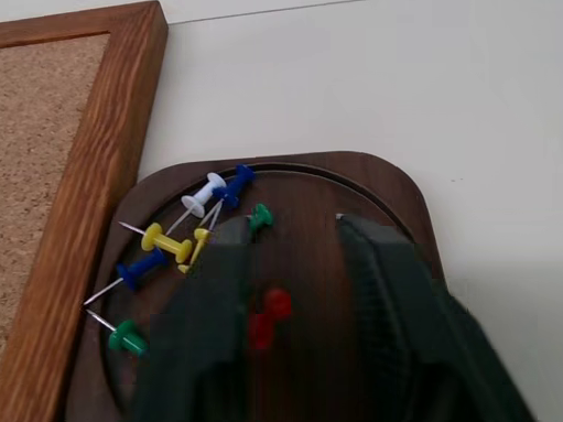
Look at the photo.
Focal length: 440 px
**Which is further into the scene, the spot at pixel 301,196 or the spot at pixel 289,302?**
The spot at pixel 301,196

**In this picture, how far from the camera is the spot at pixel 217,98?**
17.3 cm

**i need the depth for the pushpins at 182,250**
11.9 cm

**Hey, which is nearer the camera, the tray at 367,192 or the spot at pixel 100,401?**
The spot at pixel 100,401

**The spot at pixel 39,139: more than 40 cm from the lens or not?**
No

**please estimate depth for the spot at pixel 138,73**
16.0 cm

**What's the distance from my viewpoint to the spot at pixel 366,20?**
19.8 cm

